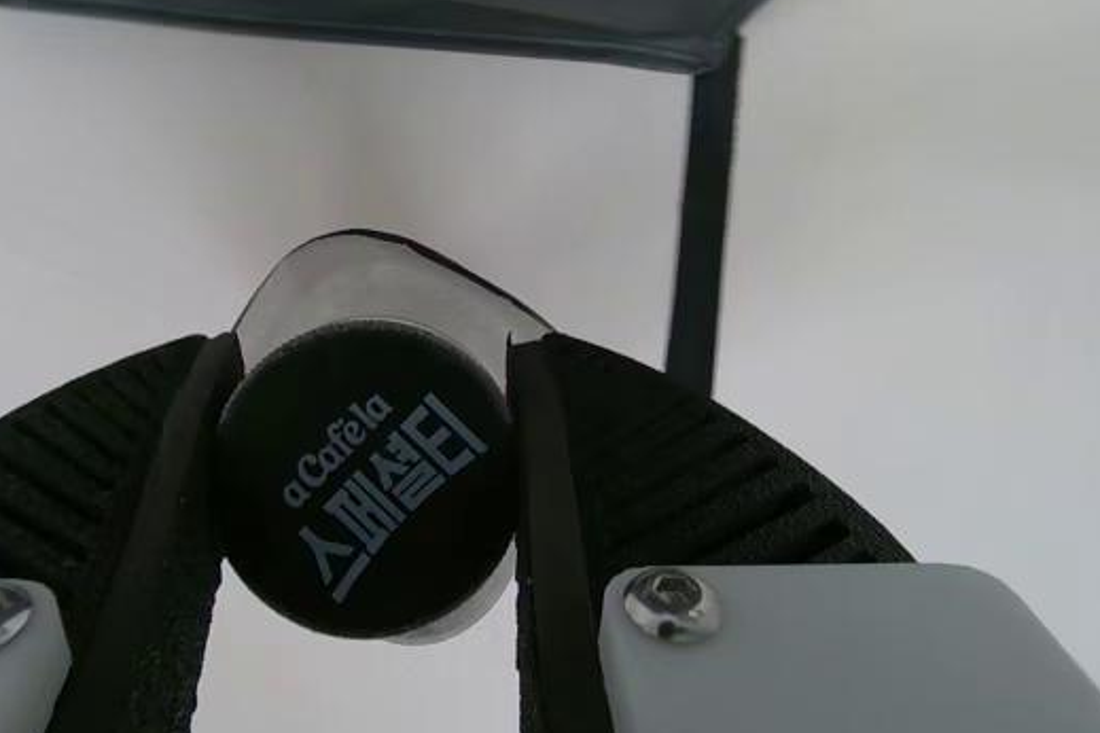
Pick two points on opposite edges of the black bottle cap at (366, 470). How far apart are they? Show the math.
Physical span: about 3.7 cm
Endpoints: (366, 320), (366, 636)
Apparent span = 636 - 320 = 316 px
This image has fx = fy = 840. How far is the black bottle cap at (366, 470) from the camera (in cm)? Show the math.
Depth = focal length * physical span / apparent span = 840 * 3.7 / 316 = 9.8 cm
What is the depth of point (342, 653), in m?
0.30
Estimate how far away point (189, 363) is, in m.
0.11
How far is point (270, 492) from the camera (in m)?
0.10
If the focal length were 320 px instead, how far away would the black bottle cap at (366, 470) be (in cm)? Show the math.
Depth = focal length * physical span / apparent span = 320 * 3.7 / 316 = 3.7 cm
